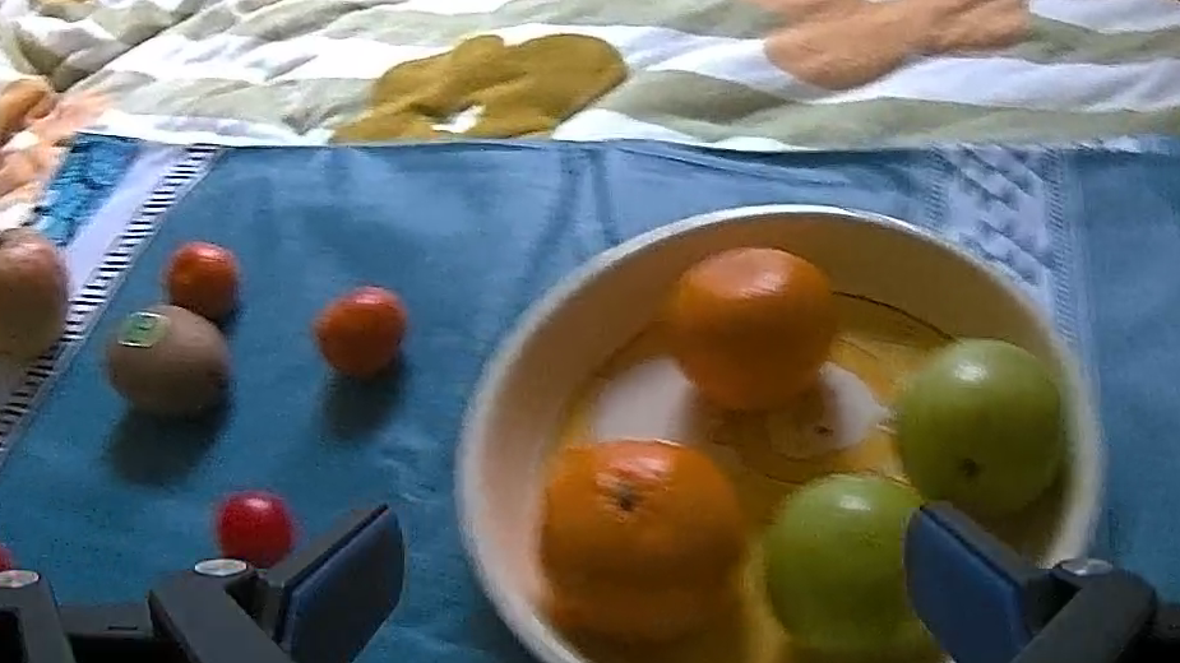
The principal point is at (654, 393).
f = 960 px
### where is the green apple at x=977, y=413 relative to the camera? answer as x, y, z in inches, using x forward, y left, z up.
(10.3, -3.8, -1.3)

